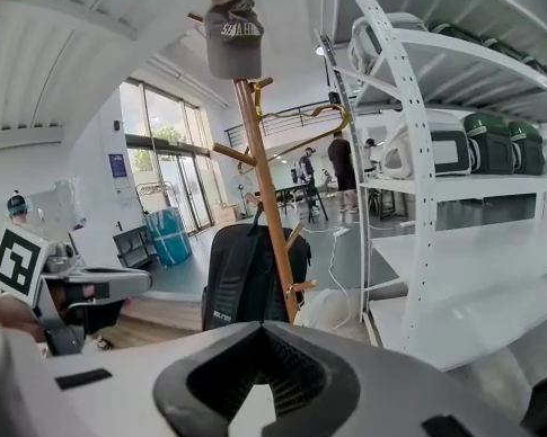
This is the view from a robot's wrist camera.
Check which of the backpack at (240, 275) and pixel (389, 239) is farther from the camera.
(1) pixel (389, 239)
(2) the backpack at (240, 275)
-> 1
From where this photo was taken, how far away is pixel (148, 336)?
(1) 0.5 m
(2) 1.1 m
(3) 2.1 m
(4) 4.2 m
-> 2
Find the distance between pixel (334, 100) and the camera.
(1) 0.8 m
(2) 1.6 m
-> 1
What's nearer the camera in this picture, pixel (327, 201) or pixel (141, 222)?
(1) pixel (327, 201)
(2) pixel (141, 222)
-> 2
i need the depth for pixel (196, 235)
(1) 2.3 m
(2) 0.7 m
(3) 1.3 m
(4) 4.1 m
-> 4
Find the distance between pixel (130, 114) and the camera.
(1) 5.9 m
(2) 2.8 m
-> 2
